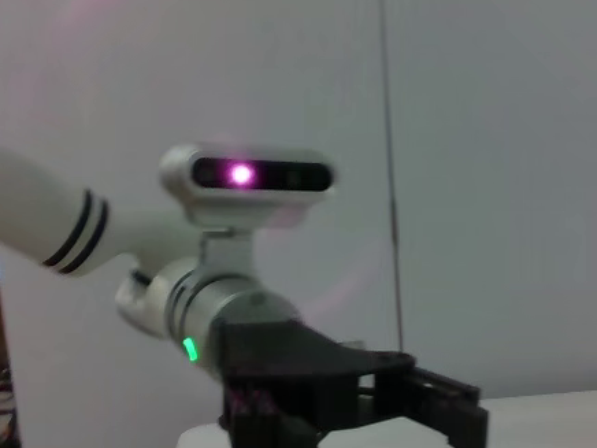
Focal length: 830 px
Compute the depth of pixel column 196, row 371 in camera coordinates. Measure in m. Leave out the unit.

0.816

From the camera, how far is pixel column 511, row 41, in m? Leave out the unit.

0.778

Quick one: depth of pixel column 434, row 71, in m? Leave out the unit.

0.780

